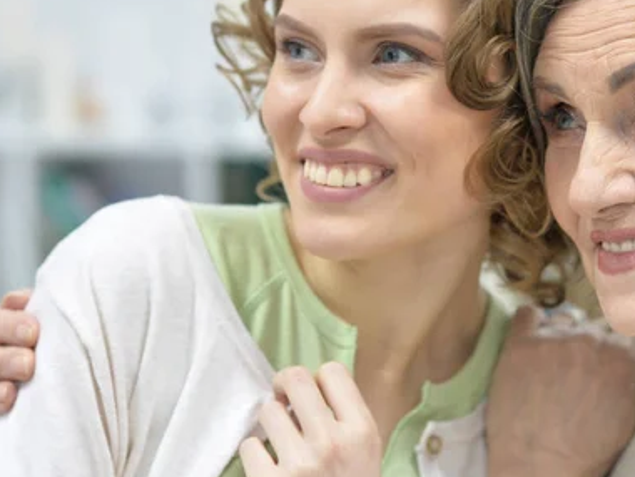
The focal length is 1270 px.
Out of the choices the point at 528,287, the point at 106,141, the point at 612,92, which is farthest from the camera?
the point at 106,141

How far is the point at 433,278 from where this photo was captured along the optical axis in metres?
1.70

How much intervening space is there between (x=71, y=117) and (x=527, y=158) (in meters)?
2.74

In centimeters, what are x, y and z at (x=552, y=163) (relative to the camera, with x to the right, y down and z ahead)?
(29, -9, 154)

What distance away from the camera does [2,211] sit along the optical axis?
447cm

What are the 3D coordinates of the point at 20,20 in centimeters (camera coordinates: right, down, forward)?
(-98, -72, 422)

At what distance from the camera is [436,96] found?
4.99 feet

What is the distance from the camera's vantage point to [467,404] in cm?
172

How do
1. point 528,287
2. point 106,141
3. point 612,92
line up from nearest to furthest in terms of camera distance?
point 612,92
point 528,287
point 106,141

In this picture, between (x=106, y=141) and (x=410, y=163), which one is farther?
(x=106, y=141)

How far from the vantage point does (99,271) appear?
1500 millimetres

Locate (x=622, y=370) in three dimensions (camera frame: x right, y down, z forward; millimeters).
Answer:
(414, 179, 1715)

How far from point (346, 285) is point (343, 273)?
2 centimetres

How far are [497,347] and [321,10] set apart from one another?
1.87 ft

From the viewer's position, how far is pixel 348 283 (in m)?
1.65

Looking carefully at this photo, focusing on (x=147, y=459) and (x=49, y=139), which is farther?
(x=49, y=139)

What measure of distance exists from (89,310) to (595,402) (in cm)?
68

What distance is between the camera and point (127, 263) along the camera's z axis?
1.52 meters

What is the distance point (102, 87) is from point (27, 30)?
12.4 inches

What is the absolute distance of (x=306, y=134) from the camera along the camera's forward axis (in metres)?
1.54

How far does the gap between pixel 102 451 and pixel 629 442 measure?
0.69 m

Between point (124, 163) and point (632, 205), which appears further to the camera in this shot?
point (124, 163)

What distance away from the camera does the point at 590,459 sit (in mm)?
1642
